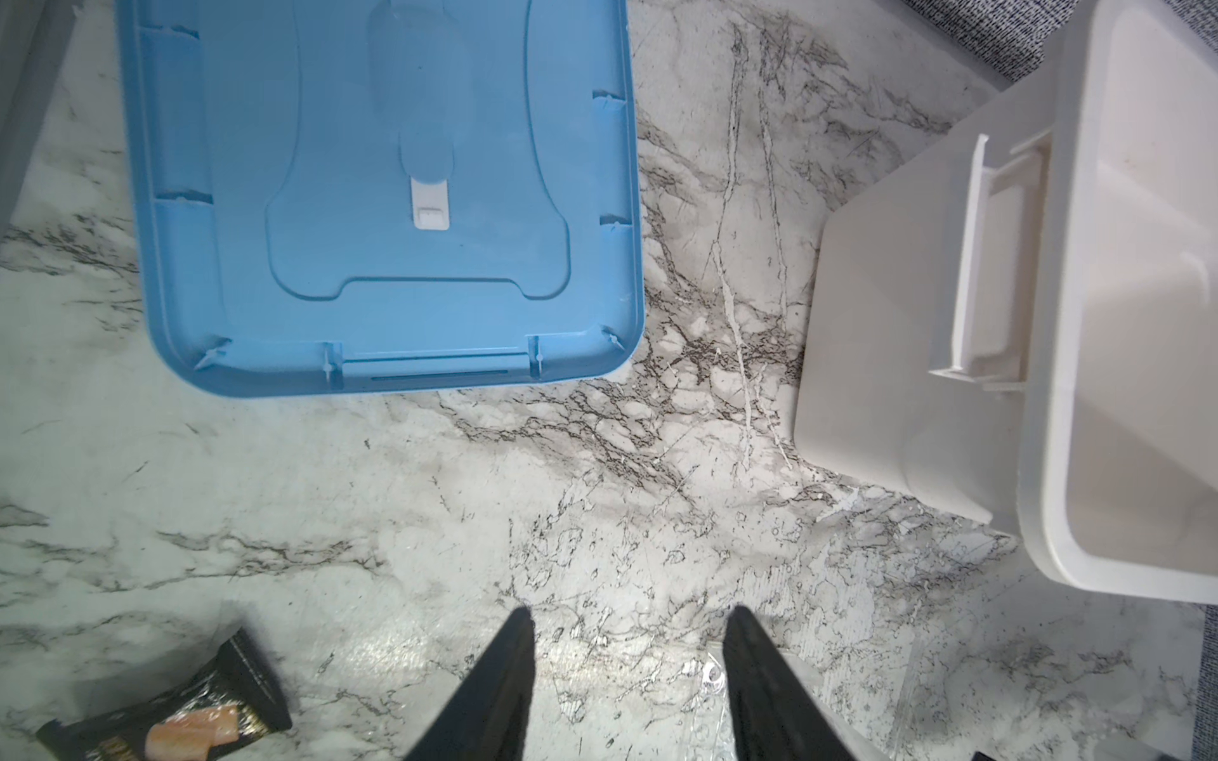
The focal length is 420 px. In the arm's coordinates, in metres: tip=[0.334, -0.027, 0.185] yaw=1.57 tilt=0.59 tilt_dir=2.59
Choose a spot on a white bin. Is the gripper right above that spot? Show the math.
White bin: pixel (1008, 387)
Where the gripper would land: (526, 487)
Error right in the image ≈ 0.173 m
Error up in the image ≈ 0.053 m
Image right, in the arm's axes = (cos(yaw), sin(yaw)) = (cos(1.57), sin(1.57)) = (0.001, 1.000)
Image up, in the arm's axes = (-sin(yaw), cos(yaw)) = (-1.000, 0.001)
Move = error right · image right + error up · image up = 0.173 · (0.001, 1.000) + 0.053 · (-1.000, 0.001) = (-0.053, 0.173) m
Target = tip + move = (0.334, -0.027) + (-0.053, 0.173) = (0.281, 0.146) m
Distance to move = √((-0.053)² + 0.173²) = 0.181 m
Lined up (within 0.02 m)? 0.181 ≥ 0.02, so no
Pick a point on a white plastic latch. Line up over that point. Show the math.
White plastic latch: pixel (429, 196)
Where the gripper would land: (526, 487)
Error right in the image ≈ -0.055 m
Error up in the image ≈ 0.159 m
Image right, in the arm's axes = (cos(yaw), sin(yaw)) = (cos(1.57), sin(1.57)) = (0.001, 1.000)
Image up, in the arm's axes = (-sin(yaw), cos(yaw)) = (-1.000, 0.001)
Move = error right · image right + error up · image up = -0.055 · (0.001, 1.000) + 0.159 · (-1.000, 0.001) = (-0.159, -0.055) m
Target = tip + move = (0.334, -0.027) + (-0.159, -0.055) = (0.175, -0.082) m
Distance to move = √((-0.159)² + (-0.055)²) = 0.168 m
Lined up already (within 0.02 m)? 0.168 ≥ 0.02, so no
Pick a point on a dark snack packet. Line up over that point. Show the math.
Dark snack packet: pixel (226, 709)
Where the gripper would land: (526, 487)
Error right in the image ≈ -0.140 m
Error up in the image ≈ -0.083 m
Image right, in the arm's axes = (cos(yaw), sin(yaw)) = (cos(1.57), sin(1.57)) = (0.001, 1.000)
Image up, in the arm's axes = (-sin(yaw), cos(yaw)) = (-1.000, 0.001)
Move = error right · image right + error up · image up = -0.140 · (0.001, 1.000) + (-0.083) · (-1.000, 0.001) = (0.083, -0.140) m
Target = tip + move = (0.334, -0.027) + (0.083, -0.140) = (0.417, -0.167) m
Distance to move = √(0.083² + (-0.140)²) = 0.163 m
Lined up already (within 0.02 m)? 0.163 ≥ 0.02, so no
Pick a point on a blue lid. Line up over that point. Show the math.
Blue lid: pixel (387, 160)
Where the gripper would land: (526, 487)
Error right in the image ≈ -0.077 m
Error up in the image ≈ 0.175 m
Image right, in the arm's axes = (cos(yaw), sin(yaw)) = (cos(1.57), sin(1.57)) = (0.001, 1.000)
Image up, in the arm's axes = (-sin(yaw), cos(yaw)) = (-1.000, 0.001)
Move = error right · image right + error up · image up = -0.077 · (0.001, 1.000) + 0.175 · (-1.000, 0.001) = (-0.175, -0.077) m
Target = tip + move = (0.334, -0.027) + (-0.175, -0.077) = (0.159, -0.104) m
Distance to move = √((-0.175)² + (-0.077)²) = 0.191 m
Lined up already (within 0.02 m)? 0.191 ≥ 0.02, so no
